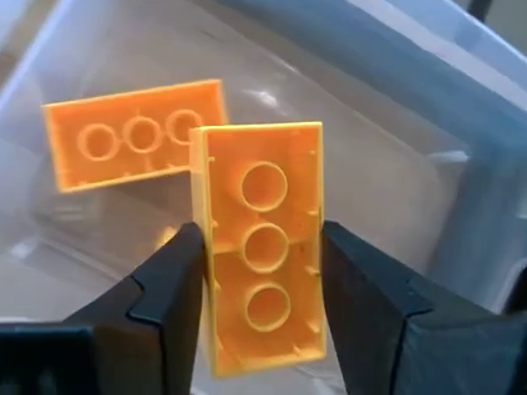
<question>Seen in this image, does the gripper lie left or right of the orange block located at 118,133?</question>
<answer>right</answer>
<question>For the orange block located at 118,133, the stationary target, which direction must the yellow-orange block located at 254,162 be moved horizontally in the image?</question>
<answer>left</answer>
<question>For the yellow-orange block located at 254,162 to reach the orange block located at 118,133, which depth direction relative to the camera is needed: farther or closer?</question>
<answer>farther</answer>
